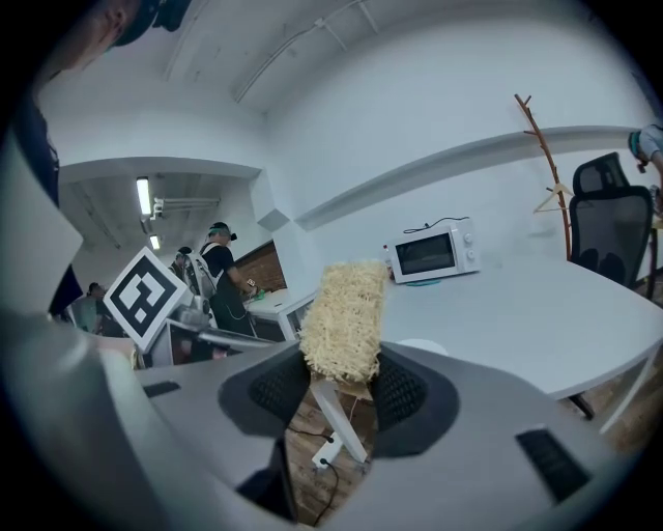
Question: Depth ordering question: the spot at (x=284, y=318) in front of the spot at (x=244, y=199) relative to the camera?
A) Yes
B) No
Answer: A)

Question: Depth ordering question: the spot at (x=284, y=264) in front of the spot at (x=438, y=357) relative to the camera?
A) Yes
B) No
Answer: B)

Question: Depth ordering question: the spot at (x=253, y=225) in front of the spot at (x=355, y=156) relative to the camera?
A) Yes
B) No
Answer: B)

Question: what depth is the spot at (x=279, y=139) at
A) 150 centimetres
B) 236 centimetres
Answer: A)

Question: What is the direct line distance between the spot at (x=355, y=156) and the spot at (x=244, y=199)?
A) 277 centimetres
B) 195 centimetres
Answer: B)

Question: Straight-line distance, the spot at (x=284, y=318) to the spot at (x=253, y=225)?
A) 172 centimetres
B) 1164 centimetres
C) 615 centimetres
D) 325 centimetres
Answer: A)

